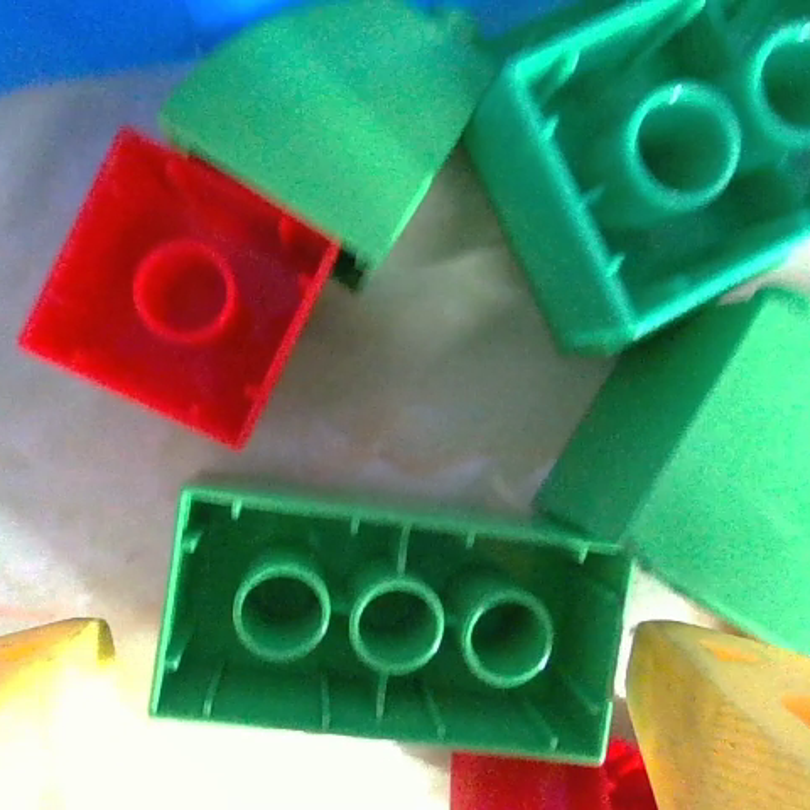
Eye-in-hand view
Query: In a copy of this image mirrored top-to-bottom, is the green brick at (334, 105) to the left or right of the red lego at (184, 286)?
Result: Right
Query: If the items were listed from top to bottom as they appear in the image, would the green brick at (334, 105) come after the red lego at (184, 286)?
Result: No
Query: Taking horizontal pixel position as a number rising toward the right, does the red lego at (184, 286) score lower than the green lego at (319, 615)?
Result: Yes
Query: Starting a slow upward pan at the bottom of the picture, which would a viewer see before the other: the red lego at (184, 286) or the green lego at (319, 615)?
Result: The green lego
